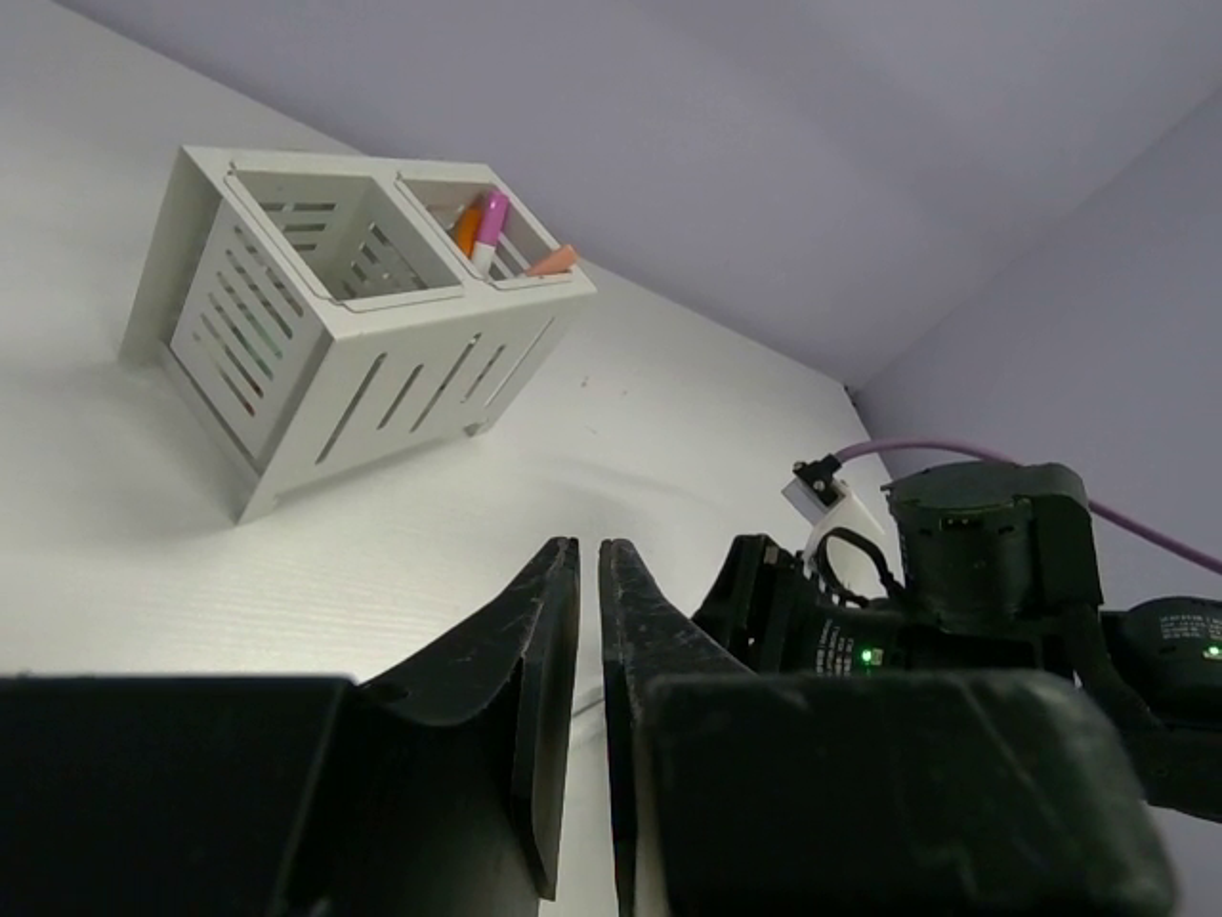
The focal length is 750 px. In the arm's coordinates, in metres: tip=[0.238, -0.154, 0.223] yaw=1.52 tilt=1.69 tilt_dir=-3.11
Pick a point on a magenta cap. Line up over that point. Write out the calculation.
Magenta cap: at (499, 205)
Going straight down, the gripper lands at: (256, 878)
Offset right in the picture ≈ -0.013 m (as if seen from straight overhead; perspective puts the point's pixel right of the landing spot)
Offset up in the picture ≈ 0.318 m
Picture right, in the arm's axes = (cos(yaw), sin(yaw)) = (cos(1.52), sin(1.52)) = (0.051, 0.999)
Picture up, in the arm's axes = (-sin(yaw), cos(yaw)) = (-0.999, 0.051)
Move = offset right × picture right + offset up × picture up = -0.013 × (0.051, 0.999) + 0.318 × (-0.999, 0.051) = (-0.318, 0.003) m
Target = tip + move = (0.238, -0.154) + (-0.318, 0.003) = (-0.080, -0.151) m
Length of the move = √((-0.318)² + 0.003²) = 0.318 m
Lined up to begin with (within 0.02 m)? 0.318 ≥ 0.02, so no
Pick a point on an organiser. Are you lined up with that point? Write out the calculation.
Organiser: at (316, 314)
Going straight down, the gripper lands at: (256, 878)
Offset right in the picture ≈ -0.069 m (as if seen from straight overhead; perspective puts the point's pixel right of the landing spot)
Offset up in the picture ≈ 0.151 m
Picture right, in the arm's axes = (cos(yaw), sin(yaw)) = (cos(1.52), sin(1.52)) = (0.051, 0.999)
Picture up, in the arm's axes = (-sin(yaw), cos(yaw)) = (-0.999, 0.051)
Move = offset right × picture right + offset up × picture up = -0.069 × (0.051, 0.999) + 0.151 × (-0.999, 0.051) = (-0.154, -0.061) m
Target = tip + move = (0.238, -0.154) + (-0.154, -0.061) = (0.084, -0.215) m
Length of the move = √((-0.154)² + (-0.061)²) = 0.166 m
Lined up (within 0.02 m)? 0.166 ≥ 0.02, so no
